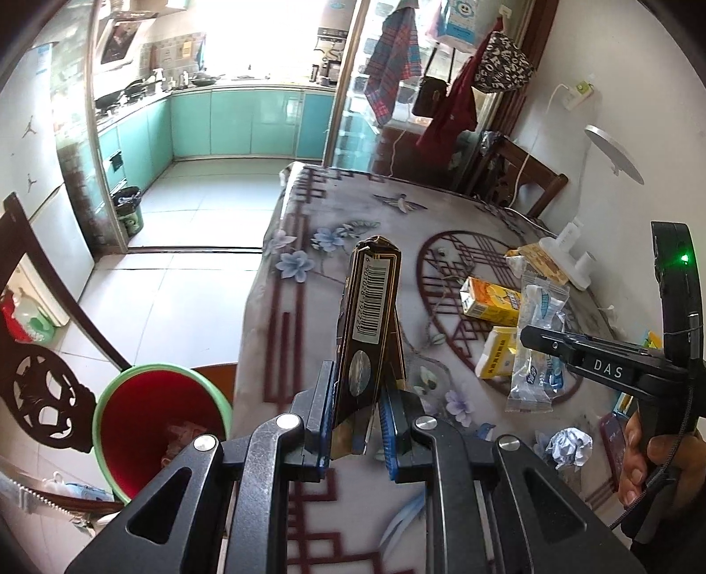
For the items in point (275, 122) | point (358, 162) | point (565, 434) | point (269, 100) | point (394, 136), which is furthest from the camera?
point (275, 122)

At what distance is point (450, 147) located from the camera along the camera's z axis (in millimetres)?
1045

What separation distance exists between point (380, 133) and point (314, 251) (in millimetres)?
924

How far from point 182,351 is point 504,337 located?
1.168 metres

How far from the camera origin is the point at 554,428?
29.5 cm

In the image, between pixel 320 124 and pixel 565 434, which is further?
pixel 320 124

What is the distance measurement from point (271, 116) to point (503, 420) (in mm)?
2586

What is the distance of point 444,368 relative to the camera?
0.339 meters

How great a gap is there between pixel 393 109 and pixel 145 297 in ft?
4.742

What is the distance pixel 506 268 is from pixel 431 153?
0.743m

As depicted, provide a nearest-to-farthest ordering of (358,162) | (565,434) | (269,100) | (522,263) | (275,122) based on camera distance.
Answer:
(565,434)
(522,263)
(358,162)
(269,100)
(275,122)

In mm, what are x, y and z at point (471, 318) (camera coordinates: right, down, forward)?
(192, 50, 412)

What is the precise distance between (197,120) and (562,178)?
2.711 m

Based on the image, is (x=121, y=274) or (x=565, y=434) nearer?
(x=565, y=434)

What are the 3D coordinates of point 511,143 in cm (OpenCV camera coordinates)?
(66.6, -61.5, 89.7)

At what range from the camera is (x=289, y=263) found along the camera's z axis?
0.412m

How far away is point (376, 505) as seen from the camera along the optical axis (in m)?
0.210

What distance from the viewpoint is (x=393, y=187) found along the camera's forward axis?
671 millimetres

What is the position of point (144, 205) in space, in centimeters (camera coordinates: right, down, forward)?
(-160.8, -64.9, 159.7)

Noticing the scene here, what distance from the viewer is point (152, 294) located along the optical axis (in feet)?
3.708

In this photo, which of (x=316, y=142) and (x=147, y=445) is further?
(x=316, y=142)

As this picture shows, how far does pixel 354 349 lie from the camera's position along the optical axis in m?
0.099

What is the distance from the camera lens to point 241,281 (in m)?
1.309
